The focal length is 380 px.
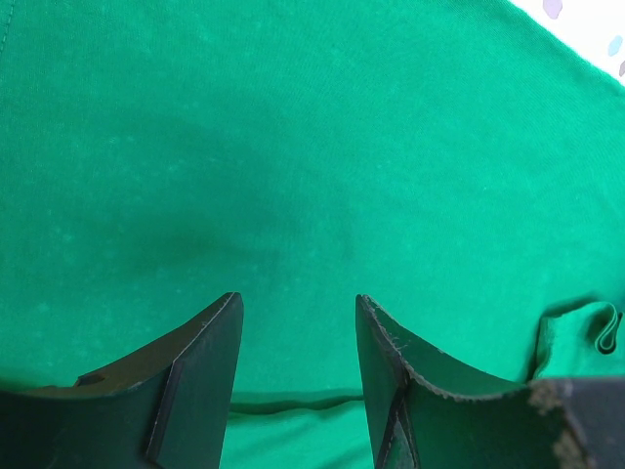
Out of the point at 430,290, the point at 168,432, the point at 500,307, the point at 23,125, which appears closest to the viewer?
the point at 168,432

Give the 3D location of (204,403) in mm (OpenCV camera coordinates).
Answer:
(-29, 42, 95)

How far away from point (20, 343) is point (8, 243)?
0.138ft

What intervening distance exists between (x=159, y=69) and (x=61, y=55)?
1.24 inches

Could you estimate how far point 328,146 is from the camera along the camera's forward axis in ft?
0.595

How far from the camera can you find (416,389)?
64mm

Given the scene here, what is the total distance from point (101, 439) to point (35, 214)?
0.121 m

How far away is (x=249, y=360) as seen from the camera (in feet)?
0.650

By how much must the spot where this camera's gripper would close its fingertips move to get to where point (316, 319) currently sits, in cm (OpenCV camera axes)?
(0.7, 2.0, 6.0)

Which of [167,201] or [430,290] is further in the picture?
[430,290]

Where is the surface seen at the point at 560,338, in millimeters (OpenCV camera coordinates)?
(196, 82, 306)

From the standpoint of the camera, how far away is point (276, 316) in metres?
0.197

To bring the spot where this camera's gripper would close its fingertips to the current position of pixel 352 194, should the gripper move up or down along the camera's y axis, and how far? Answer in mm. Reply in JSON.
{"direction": "up", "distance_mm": 46}

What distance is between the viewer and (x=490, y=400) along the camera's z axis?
0.041m

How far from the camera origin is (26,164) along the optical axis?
5.28 inches

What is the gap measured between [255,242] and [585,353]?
0.337 m

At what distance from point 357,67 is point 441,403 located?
0.161 m

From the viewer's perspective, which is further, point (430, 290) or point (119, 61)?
point (430, 290)

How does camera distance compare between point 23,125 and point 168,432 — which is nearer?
point 168,432

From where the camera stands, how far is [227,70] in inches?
6.02

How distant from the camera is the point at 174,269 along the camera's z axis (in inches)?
6.59

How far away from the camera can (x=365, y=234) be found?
205mm

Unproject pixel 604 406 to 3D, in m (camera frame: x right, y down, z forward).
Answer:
(0.024, 0.014, 0.032)

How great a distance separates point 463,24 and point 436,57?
0.023m

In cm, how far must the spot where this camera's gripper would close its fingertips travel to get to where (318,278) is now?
5.4

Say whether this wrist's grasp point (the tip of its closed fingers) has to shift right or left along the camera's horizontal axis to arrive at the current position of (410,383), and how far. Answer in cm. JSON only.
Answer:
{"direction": "right", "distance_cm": 2.5}

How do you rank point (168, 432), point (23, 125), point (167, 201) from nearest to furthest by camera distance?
point (168, 432)
point (23, 125)
point (167, 201)
